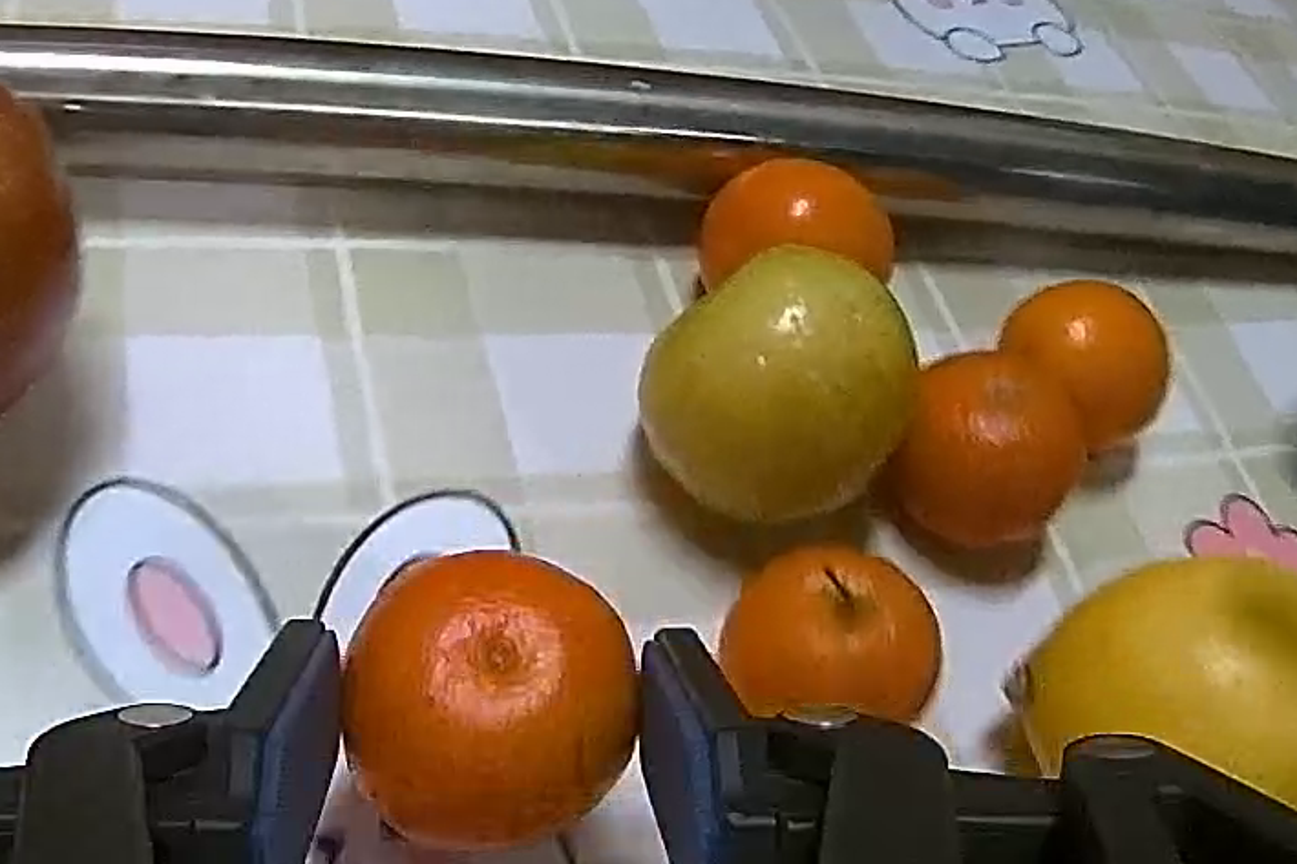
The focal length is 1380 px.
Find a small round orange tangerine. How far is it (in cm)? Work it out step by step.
Position in the image: (488, 696)
Endpoints: (489, 550), (489, 850)
Span in the image = 850 - 550 = 300 px
Actual span ~ 3.4 cm
Distance = focal length * actual span / span in the image = 1380 * 3.4 / 300 = 15.6 cm
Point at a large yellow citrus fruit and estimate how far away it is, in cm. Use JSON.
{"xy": [1204, 685], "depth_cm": 18.8}
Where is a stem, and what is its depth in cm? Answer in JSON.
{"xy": [837, 583], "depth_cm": 21.3}
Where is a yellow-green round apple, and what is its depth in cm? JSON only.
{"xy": [775, 384], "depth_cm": 22.3}
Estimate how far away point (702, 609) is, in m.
0.24
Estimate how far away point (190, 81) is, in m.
0.26
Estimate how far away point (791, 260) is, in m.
0.23
